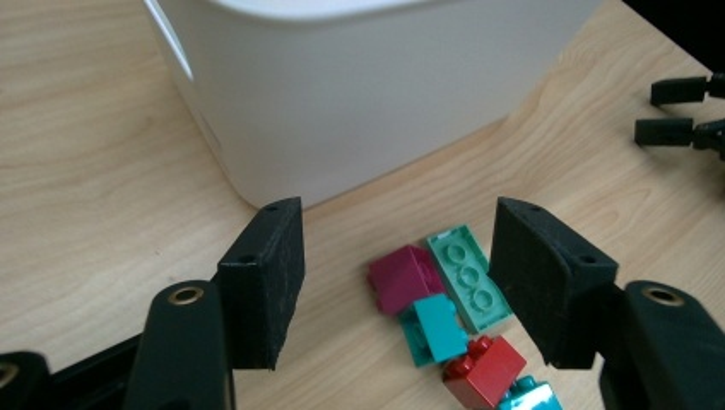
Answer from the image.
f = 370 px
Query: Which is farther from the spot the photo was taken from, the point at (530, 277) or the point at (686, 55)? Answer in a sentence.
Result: Of the pair the point at (530, 277) and the point at (686, 55), the one farther out is the point at (686, 55).
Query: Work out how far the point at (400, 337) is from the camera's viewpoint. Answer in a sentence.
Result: The distance from the camera to the point at (400, 337) comes out to 21.6 cm.
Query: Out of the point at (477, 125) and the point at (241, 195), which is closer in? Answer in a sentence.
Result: From the camera's viewpoint, the closer of the point at (477, 125) and the point at (241, 195) is the point at (241, 195).
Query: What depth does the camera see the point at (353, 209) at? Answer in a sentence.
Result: The point at (353, 209) sits 25.0 cm from the camera.
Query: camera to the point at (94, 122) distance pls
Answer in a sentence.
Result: The distance from the camera to the point at (94, 122) comes out to 24.4 cm.
